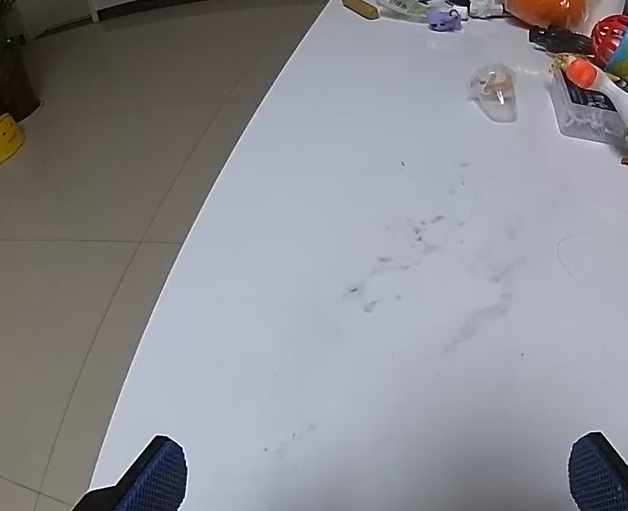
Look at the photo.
**Question:** Please determine whether the spot at x=100, y=306 is closer to the camera than the spot at x=59, y=141. Reply YES or NO.
**Answer:** YES

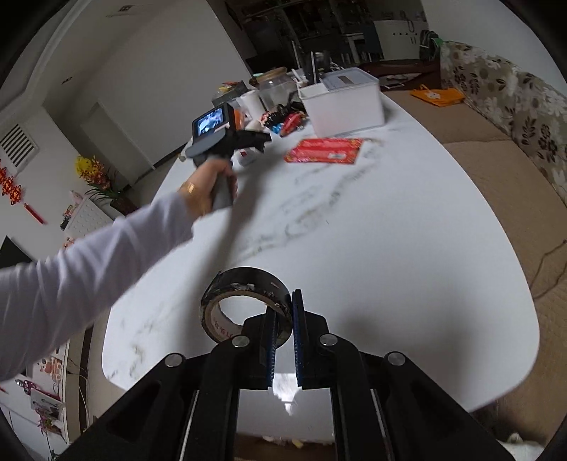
**Question:** Please determine whether the spot at x=237, y=346 is closer to the camera than the spot at x=195, y=114. Reply YES or NO.
**Answer:** YES

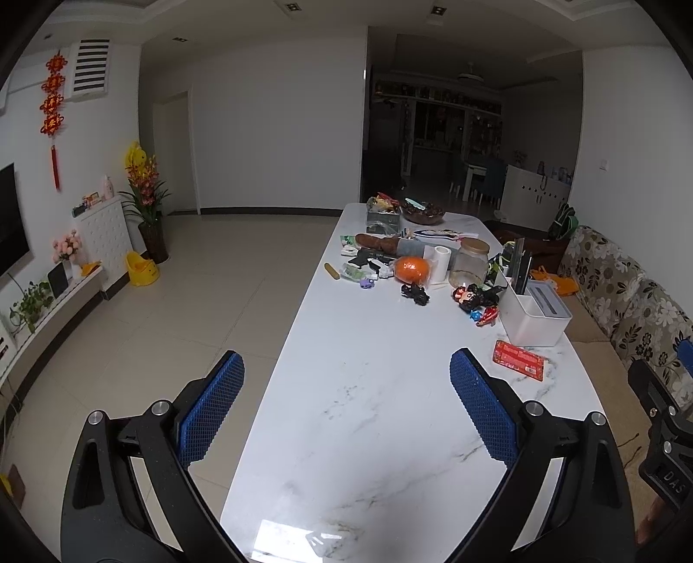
**Question:** Please determine whether the spot at x=346, y=373 is closer to the camera than the spot at x=248, y=171. Reply YES or NO.
**Answer:** YES

